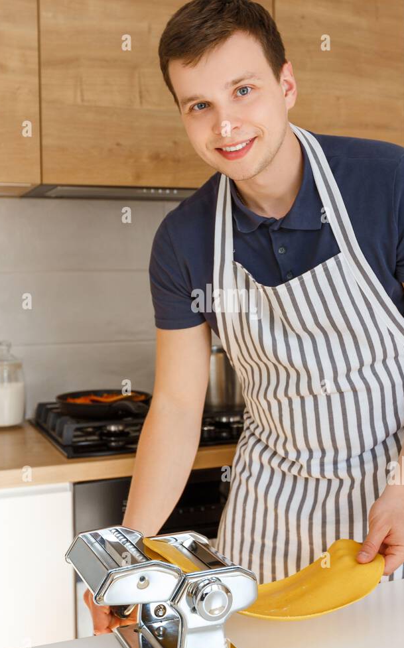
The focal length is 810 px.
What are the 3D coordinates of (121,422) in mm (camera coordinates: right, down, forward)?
(-183, 224, 1831)

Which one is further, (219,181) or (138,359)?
(138,359)

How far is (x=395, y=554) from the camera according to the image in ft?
2.95

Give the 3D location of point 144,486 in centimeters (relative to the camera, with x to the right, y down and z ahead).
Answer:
(-8, 23, 116)

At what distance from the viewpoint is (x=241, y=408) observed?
6.86 ft

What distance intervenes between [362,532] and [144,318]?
3.85 feet

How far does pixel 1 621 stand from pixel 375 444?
87cm

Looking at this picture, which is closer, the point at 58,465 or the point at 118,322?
the point at 58,465

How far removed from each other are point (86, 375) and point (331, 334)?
1.13 m

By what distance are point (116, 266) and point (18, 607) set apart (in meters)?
0.96

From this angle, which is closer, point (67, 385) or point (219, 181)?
point (219, 181)

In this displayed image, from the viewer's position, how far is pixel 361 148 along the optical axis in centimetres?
122

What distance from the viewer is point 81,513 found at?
65.0 inches

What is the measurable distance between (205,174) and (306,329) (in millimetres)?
790

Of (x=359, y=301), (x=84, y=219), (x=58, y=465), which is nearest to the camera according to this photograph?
(x=359, y=301)

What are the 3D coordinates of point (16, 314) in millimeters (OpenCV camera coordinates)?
(-489, -26, 2146)

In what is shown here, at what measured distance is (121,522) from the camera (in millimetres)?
1652

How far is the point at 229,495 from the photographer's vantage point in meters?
1.40

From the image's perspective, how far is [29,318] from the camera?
2158 mm

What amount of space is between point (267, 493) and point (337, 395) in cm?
21

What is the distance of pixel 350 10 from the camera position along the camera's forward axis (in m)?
2.01

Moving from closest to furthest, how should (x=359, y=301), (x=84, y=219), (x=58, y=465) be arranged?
(x=359, y=301)
(x=58, y=465)
(x=84, y=219)

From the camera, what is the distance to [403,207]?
1.13m
